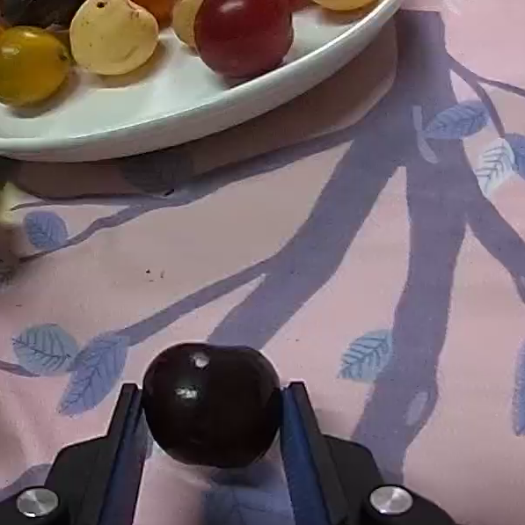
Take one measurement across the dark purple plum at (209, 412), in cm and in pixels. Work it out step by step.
Physical span ≈ 2.7 cm
Endpoints: (205, 466), (216, 346)
Span in pixels = √((216 - 205)² + (466 - 346)²) = 121 px
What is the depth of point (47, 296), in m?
0.182
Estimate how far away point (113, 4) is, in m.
0.210
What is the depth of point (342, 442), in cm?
9.6
